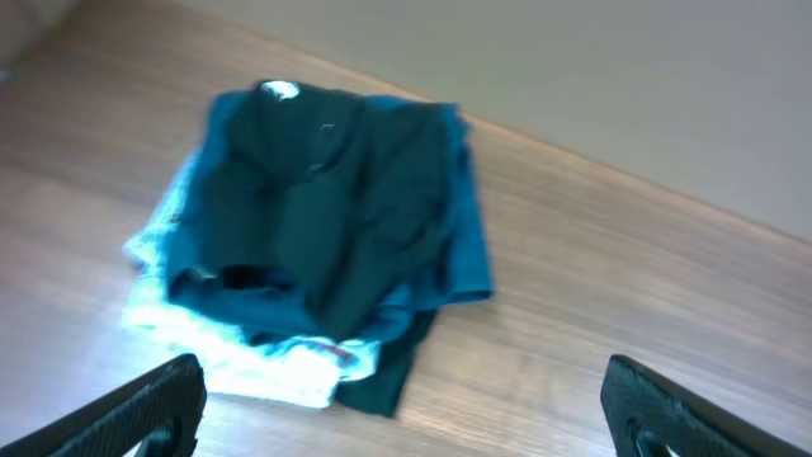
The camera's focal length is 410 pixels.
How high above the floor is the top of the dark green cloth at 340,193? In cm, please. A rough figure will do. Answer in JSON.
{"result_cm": 15}
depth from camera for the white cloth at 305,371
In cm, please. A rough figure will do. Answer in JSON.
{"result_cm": 33}
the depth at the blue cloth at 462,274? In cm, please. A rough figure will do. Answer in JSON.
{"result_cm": 37}
